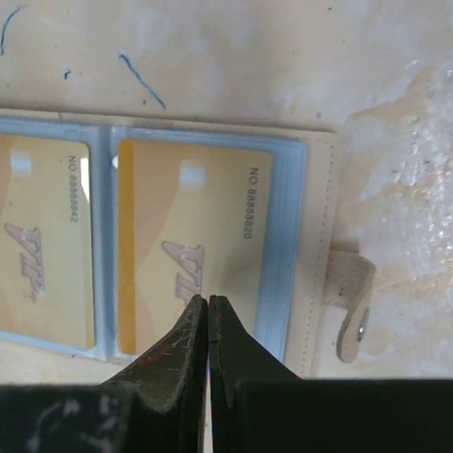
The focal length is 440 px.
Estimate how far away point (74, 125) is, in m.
0.157
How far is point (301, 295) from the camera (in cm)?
16.3
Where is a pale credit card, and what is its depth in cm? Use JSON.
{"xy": [194, 187], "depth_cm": 15.1}
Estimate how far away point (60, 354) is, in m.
0.192
